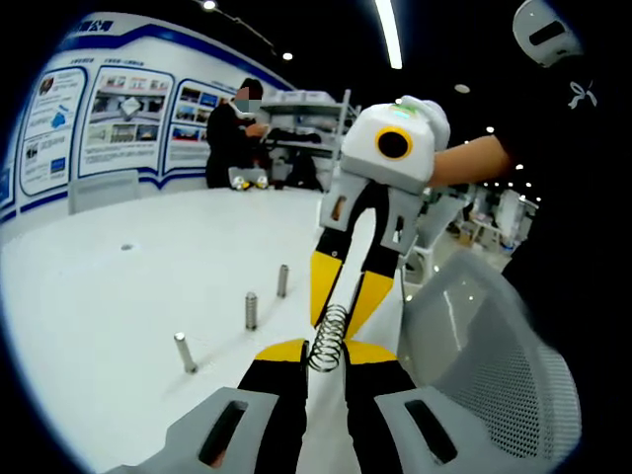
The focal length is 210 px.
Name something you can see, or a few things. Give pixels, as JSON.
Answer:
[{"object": "spring", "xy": [328, 337]}, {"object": "mesh chair", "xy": [494, 366]}]

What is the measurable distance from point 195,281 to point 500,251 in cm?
587.3

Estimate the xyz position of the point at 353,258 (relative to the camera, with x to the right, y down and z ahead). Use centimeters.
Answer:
(8.7, 4.4, 57.0)

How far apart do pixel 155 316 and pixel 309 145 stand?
2417 mm

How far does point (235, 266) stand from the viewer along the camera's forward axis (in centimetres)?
41.0

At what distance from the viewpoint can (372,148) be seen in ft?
0.466

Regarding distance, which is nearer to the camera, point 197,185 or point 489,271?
point 489,271

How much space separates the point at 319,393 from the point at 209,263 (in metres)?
0.334

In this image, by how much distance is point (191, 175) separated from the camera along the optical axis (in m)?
2.053

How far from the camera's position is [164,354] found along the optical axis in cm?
17.2

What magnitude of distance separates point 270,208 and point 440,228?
0.913 meters

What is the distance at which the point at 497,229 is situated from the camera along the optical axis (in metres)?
3.810

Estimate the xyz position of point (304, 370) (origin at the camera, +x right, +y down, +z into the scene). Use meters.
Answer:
(-0.007, 0.054, 0.075)

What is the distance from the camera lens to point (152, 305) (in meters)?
0.234

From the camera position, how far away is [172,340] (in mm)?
197

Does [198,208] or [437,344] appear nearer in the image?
[437,344]

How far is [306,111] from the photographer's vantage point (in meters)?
2.486

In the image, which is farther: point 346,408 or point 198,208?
point 198,208
